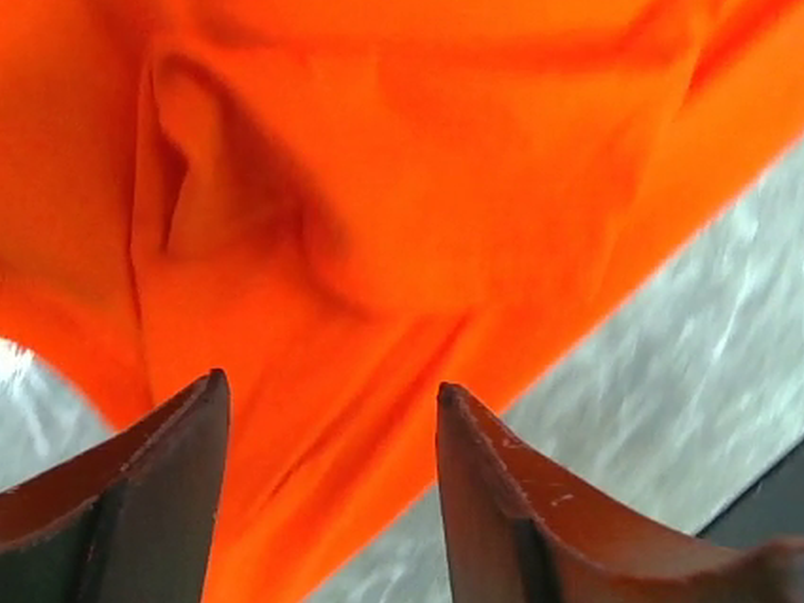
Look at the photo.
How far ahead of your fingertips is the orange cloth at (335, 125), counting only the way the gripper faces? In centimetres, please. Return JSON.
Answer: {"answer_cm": 7.5}
